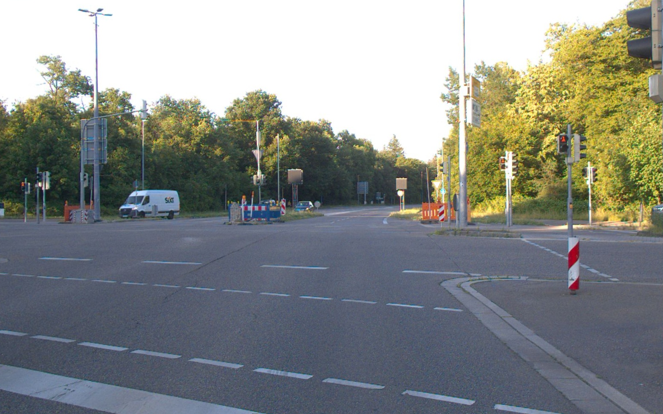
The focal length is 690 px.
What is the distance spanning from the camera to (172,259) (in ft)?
53.3

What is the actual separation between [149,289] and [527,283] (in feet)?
20.3

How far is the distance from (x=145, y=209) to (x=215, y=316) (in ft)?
179

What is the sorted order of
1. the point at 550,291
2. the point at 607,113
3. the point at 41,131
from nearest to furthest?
the point at 550,291 → the point at 607,113 → the point at 41,131

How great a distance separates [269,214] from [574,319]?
35.5 metres

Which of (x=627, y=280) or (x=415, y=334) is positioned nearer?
(x=415, y=334)

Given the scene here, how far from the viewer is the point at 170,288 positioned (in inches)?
437

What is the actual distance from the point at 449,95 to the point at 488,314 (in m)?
72.7

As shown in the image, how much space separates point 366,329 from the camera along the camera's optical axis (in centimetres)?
774

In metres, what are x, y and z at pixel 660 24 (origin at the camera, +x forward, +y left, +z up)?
(6.08, -2.99, 1.58)

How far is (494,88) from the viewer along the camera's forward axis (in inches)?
2999

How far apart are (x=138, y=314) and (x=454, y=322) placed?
3.93 metres

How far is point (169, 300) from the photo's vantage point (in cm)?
992

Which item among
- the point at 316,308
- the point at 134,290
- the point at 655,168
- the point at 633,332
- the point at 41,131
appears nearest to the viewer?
the point at 633,332

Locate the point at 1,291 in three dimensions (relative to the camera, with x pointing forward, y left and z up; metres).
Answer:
(11.18, 5.24, -1.28)

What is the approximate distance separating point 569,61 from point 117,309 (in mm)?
51789

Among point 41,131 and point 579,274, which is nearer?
point 579,274

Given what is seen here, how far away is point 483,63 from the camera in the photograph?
253 feet

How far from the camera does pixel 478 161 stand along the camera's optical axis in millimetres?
59584

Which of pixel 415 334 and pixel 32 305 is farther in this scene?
pixel 32 305

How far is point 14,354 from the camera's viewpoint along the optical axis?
671 cm

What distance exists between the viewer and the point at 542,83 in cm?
6407

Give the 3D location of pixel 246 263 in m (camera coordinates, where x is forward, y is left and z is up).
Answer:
(14.91, 1.83, -1.16)
